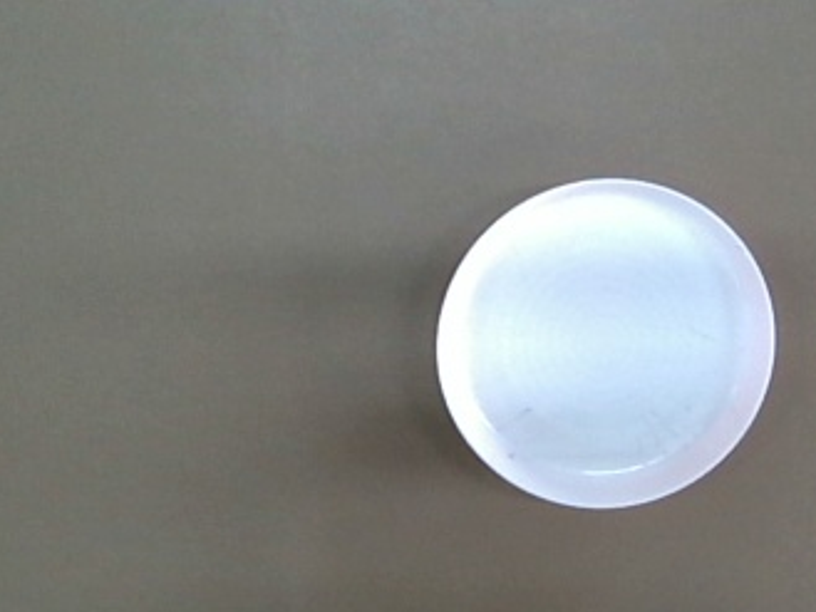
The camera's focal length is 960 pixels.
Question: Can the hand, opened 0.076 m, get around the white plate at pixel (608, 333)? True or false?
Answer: false

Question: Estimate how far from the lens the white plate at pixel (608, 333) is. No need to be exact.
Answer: Its depth is about 21 in.

